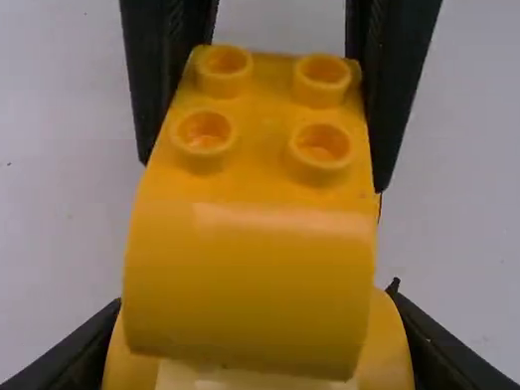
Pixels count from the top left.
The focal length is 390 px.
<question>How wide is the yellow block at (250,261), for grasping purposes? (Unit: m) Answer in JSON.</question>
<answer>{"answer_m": 0.031}</answer>
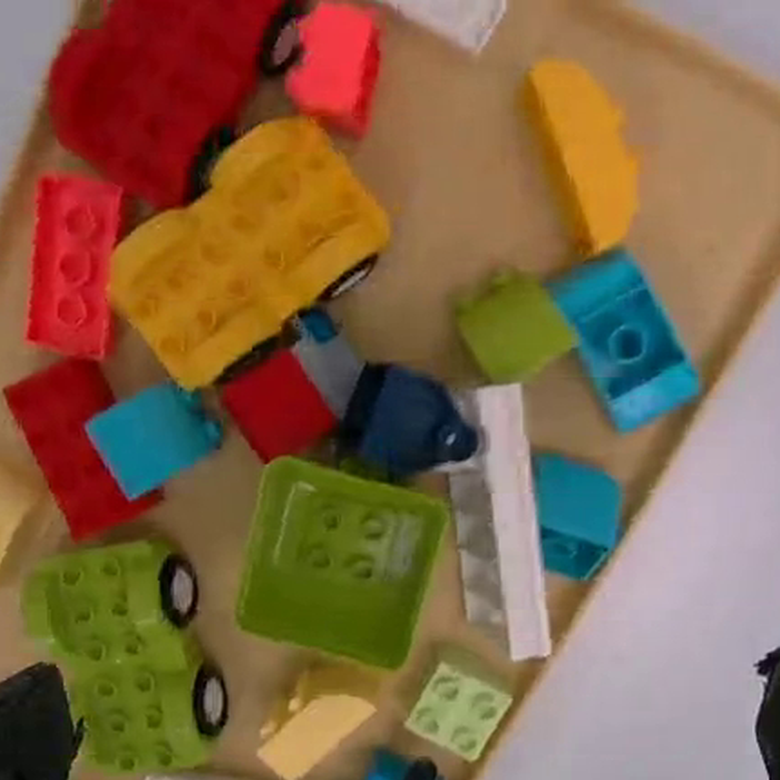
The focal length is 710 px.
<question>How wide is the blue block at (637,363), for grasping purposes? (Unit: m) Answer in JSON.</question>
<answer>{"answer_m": 0.032}</answer>
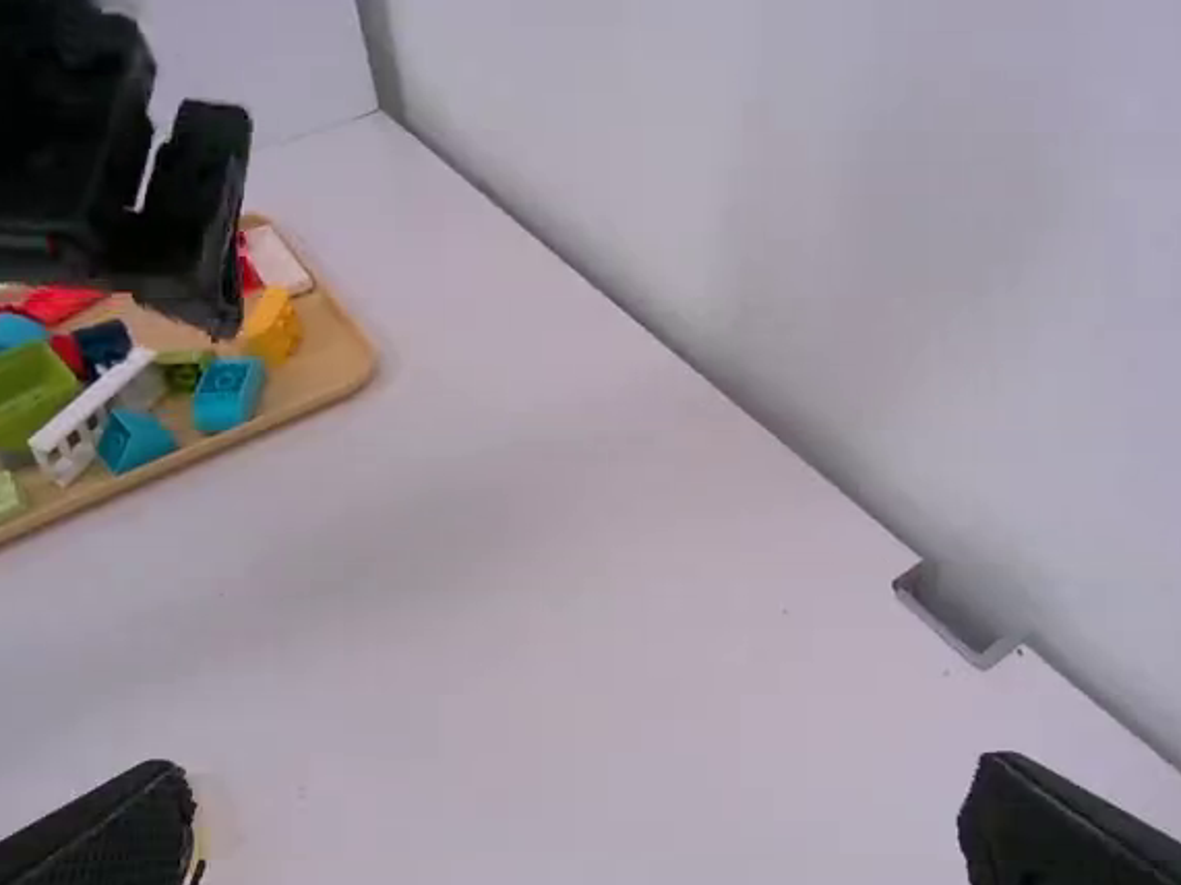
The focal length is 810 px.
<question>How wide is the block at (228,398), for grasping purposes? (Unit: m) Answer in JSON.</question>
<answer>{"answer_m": 0.039}</answer>
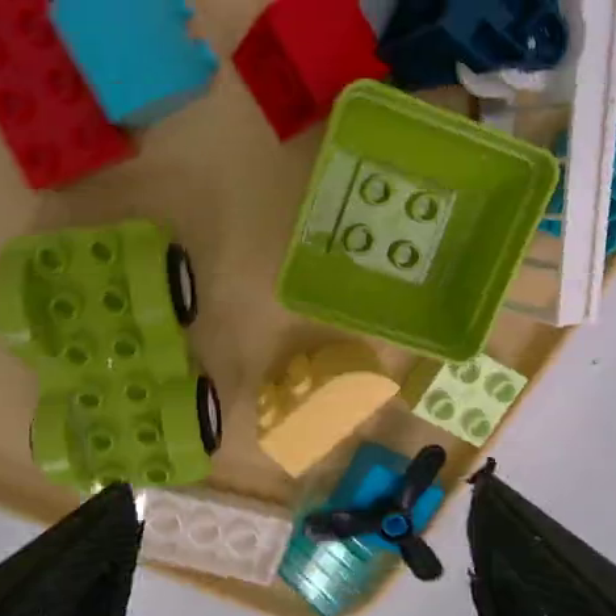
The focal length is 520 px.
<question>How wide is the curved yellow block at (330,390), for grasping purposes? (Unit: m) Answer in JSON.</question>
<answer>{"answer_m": 0.032}</answer>
